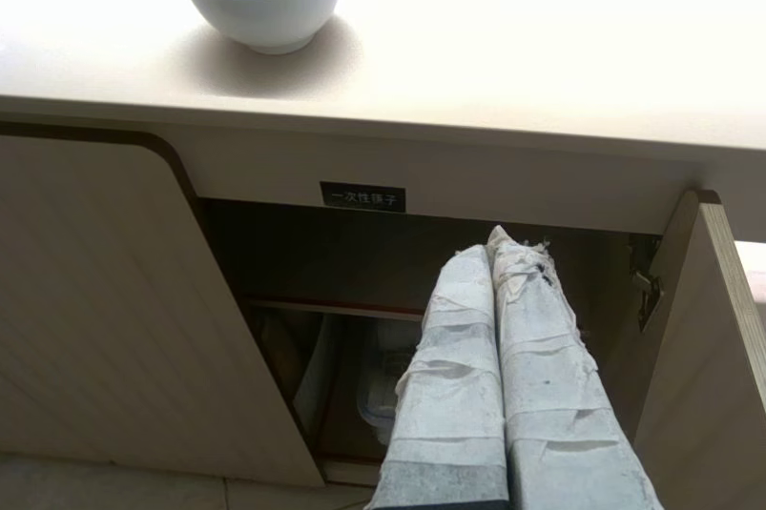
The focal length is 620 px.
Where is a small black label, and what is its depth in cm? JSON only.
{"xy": [363, 196], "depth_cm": 50.5}
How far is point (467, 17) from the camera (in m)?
0.503
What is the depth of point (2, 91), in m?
0.431
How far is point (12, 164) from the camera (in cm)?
48.6
